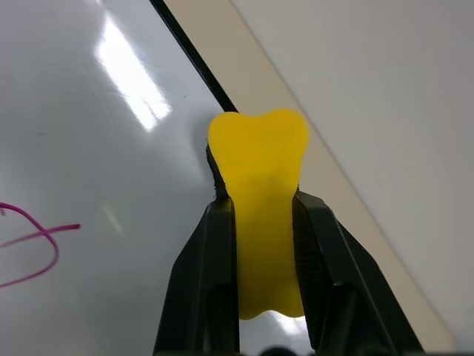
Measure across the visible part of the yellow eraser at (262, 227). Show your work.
True size ≈ 6.5 cm
Edge pixels: (257, 115), (266, 310)
Size in the image = √((266 - 257)² + (310 - 115)²) = 195 px
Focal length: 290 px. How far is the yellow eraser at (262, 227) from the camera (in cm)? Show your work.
Distance from the camera = focal length · true size / size in the image = 290 · 6.5 / 195 = 9.7 cm
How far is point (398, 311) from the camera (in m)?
0.061
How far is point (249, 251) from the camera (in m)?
0.089
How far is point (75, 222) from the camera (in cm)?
11.7
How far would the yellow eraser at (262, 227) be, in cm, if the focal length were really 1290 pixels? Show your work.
Distance from the camera = focal length · true size / size in the image = 1290 · 6.5 / 195 = 43.0 cm
